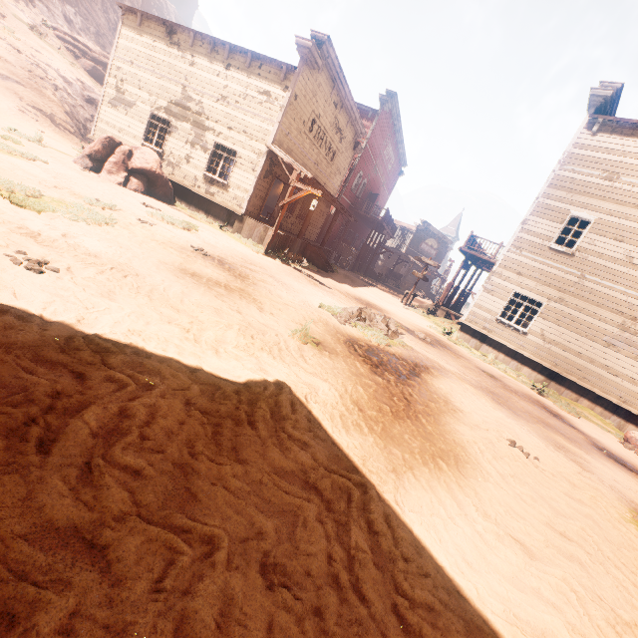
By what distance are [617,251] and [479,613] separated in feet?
53.6

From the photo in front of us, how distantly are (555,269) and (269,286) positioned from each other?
1332cm

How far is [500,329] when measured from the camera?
15281mm

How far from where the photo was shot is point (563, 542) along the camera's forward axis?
3277 millimetres

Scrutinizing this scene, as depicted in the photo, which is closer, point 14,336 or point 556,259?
point 14,336

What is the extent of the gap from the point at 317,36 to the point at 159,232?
11.4 meters

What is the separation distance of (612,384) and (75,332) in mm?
17424

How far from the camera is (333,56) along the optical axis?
1403 cm

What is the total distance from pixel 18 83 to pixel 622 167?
108 ft

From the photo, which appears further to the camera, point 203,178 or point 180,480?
point 203,178

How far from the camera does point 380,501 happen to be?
2.60 metres

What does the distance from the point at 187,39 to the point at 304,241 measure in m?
10.3

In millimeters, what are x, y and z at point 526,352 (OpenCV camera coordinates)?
(9529, 1531, 14625)

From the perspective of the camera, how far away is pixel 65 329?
9.29 feet

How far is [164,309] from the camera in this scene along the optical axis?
4.08 metres

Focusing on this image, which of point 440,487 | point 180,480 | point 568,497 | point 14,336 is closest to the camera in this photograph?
point 180,480

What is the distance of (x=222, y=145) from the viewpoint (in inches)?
568

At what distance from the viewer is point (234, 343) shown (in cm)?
408

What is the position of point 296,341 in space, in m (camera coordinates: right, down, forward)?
(-0.37, 0.37, 5.21)

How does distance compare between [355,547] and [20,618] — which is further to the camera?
[355,547]

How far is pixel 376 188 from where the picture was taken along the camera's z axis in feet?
105

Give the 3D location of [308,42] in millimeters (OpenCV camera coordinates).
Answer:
(-409, -10806, 12461)

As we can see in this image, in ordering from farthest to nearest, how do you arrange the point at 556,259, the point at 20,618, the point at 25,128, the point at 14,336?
the point at 25,128
the point at 556,259
the point at 14,336
the point at 20,618
